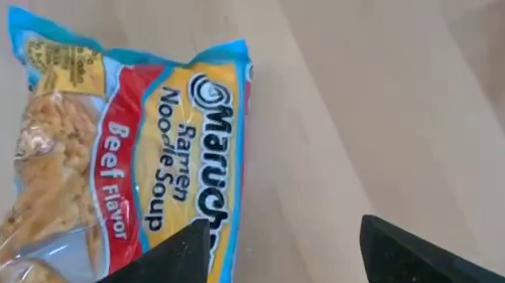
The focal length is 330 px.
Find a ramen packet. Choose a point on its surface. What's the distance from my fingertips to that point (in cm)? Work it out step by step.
Where the fingertips would meet: at (285, 237), depth: about 10.9 cm
Ramen packet: at (131, 141), depth: about 14.2 cm
Forward = object depth - fingertip depth = 14.2 - 10.9 = 3.3 cm
Right of the fingertips: about -6.3 cm
Down from the fingertips: about -3.6 cm
Distance = sqrt(forward^2 + right^2 + down^2) = sqrt(3.3^2 + (-6.3)^2 + (-3.6)^2) = 8.0 cm
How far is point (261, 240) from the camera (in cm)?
17.5
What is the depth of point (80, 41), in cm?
15.1
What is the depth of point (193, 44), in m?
0.19
